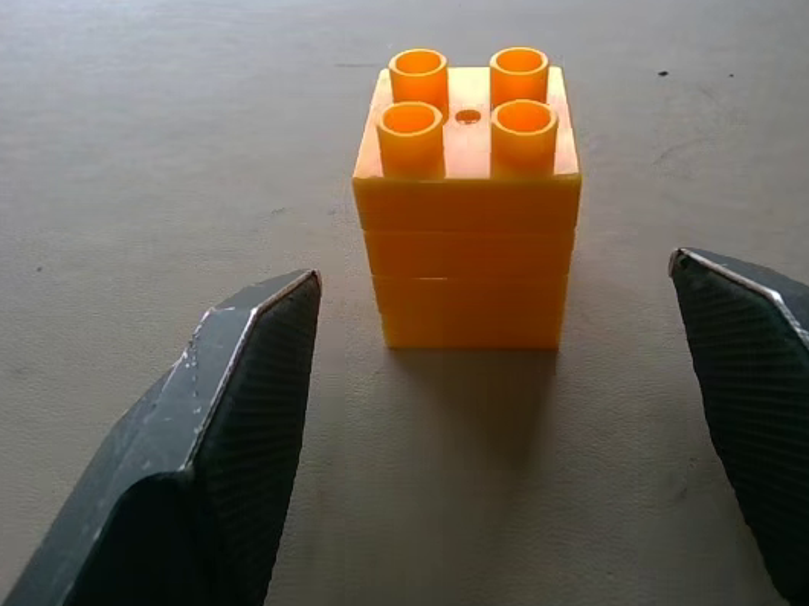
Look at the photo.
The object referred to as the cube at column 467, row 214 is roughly 5 cm long.
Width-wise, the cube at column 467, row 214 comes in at 3 cm.
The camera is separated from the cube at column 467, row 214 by 9 cm.
